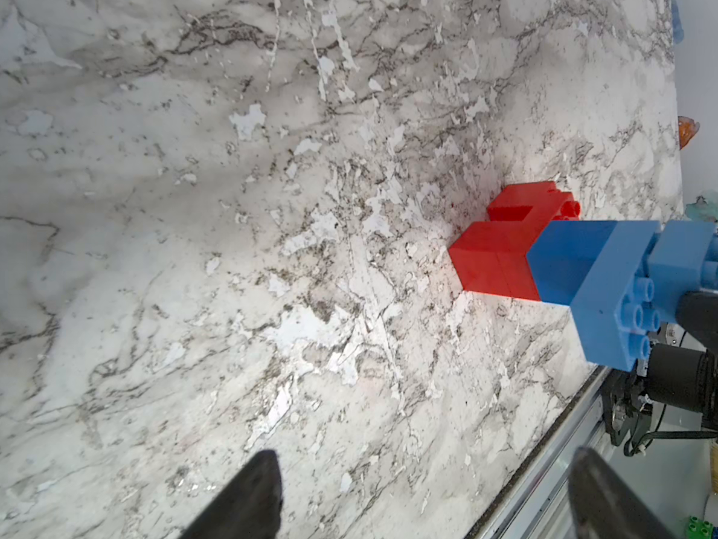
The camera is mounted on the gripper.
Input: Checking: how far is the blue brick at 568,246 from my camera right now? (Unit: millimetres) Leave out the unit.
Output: 206
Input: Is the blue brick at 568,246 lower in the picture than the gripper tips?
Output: no
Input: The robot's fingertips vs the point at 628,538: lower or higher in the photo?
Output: higher
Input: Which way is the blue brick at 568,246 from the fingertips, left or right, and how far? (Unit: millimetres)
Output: right 77
